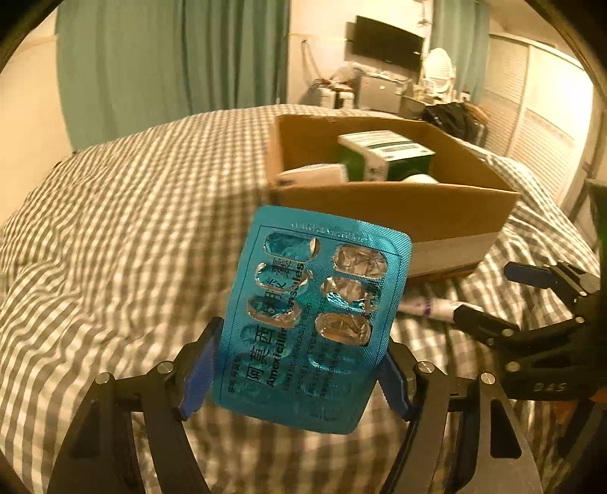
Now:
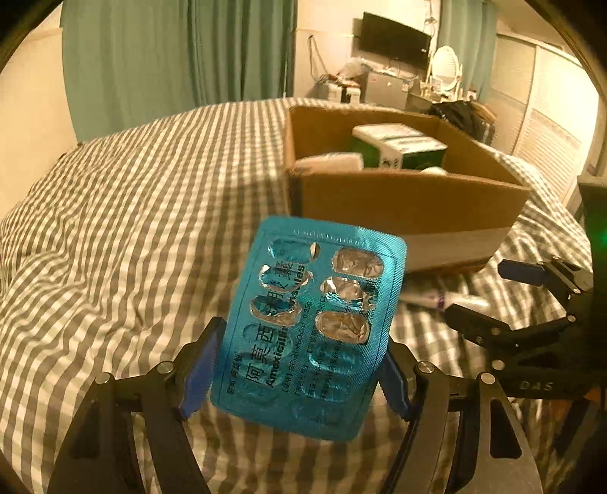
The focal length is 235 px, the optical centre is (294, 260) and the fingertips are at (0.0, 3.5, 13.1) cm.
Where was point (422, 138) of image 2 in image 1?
[409, 145]
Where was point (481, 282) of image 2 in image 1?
[471, 287]
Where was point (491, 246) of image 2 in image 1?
[480, 251]
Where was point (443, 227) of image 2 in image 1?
[427, 234]
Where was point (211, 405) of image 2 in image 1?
[206, 408]
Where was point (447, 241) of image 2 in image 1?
[432, 249]
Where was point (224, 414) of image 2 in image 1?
[215, 419]
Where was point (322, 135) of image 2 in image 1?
[309, 144]
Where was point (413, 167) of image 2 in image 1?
[399, 175]
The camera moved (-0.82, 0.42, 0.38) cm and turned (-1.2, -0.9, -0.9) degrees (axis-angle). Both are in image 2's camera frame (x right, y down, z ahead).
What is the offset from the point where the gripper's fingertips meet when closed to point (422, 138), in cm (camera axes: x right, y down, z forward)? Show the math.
Same point in image 1: (409, 145)
Lens distortion: too large to triangulate
Depth ~ 19.9 cm
Right of the camera ~ 13.8 cm
Down from the camera ~ -13.0 cm
From the fingertips = (right, down, depth) - fingertips = (13.8, -13.0, 19.9) - (0.0, 3.5, 13.1) = (13.8, -16.5, 6.8) cm
Would the fingertips close on that exact spot? no
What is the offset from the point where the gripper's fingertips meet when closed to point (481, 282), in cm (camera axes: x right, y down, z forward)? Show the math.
Same point in image 1: (471, 287)
Lens distortion: too large to triangulate
Depth ~ 19.1 cm
Right of the camera ~ 20.2 cm
Down from the camera ~ 2.4 cm
From the fingertips = (right, down, depth) - fingertips = (20.2, 2.4, 19.1) - (0.0, 3.5, 13.1) = (20.2, -1.1, 6.0) cm
Would the fingertips close on that exact spot? no
